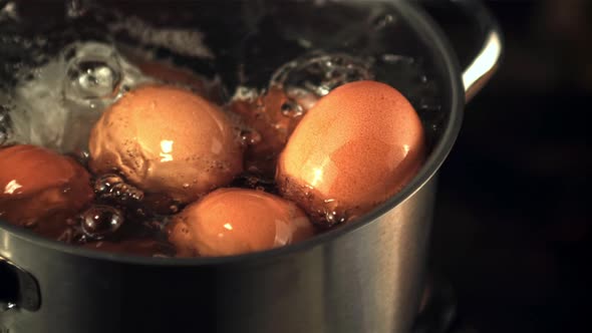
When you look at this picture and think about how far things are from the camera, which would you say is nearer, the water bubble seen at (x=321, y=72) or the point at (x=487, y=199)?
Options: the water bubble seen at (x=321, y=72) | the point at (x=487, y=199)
the water bubble seen at (x=321, y=72)
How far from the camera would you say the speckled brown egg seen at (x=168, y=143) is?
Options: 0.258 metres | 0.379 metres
0.379 metres
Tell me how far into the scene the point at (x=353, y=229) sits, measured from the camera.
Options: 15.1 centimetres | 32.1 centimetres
32.1 centimetres
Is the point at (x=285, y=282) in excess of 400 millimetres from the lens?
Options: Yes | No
No
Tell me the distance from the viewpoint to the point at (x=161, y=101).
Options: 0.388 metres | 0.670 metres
0.388 metres
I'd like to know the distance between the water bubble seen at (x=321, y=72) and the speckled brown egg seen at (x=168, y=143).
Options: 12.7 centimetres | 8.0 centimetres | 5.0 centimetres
8.0 centimetres
